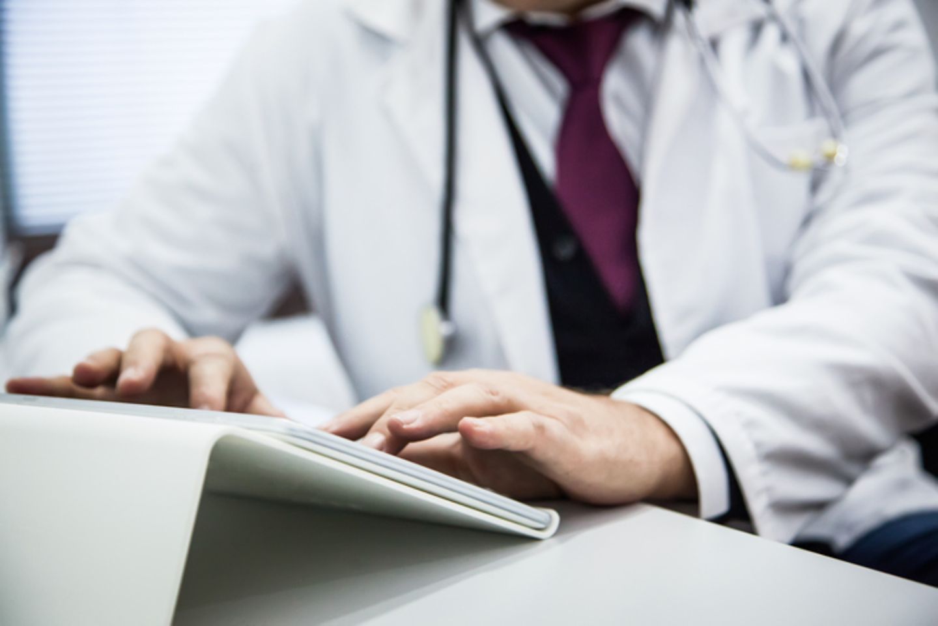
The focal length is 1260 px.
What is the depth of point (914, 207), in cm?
88.1
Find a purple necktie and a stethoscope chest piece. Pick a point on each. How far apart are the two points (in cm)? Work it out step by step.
Purple necktie: at (593, 150), depth ≈ 99.0 cm
Stethoscope chest piece: at (435, 333), depth ≈ 96.1 cm
Offset in the image plane ≈ 18.9 cm
Depth offset = 99.0 - 96.1 = 2.9 cm
Straight-line distance = √(offset in the image plane² + depth offset²) = √(18.9² + 2.9²) = 19.1 cm
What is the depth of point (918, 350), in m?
0.802
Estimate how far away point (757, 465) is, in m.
0.746
